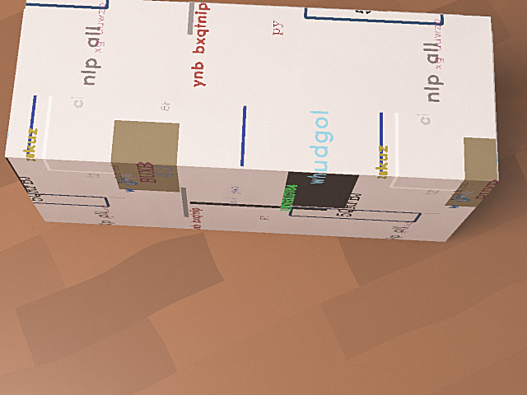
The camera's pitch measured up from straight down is 18°.
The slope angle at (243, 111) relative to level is 0°.
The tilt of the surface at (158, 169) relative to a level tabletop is 90°.
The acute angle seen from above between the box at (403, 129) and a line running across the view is 2°.
